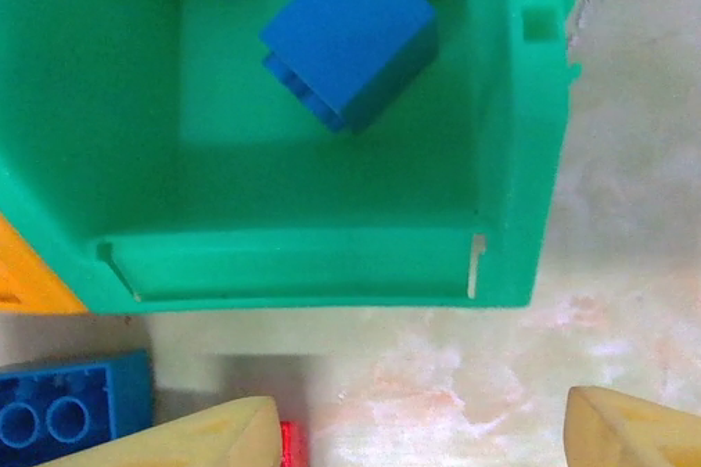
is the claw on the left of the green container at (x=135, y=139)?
No
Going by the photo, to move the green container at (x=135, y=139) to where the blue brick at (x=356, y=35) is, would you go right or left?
Right
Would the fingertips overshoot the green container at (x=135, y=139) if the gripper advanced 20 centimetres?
Yes
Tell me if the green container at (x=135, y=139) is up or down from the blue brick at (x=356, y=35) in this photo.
Down
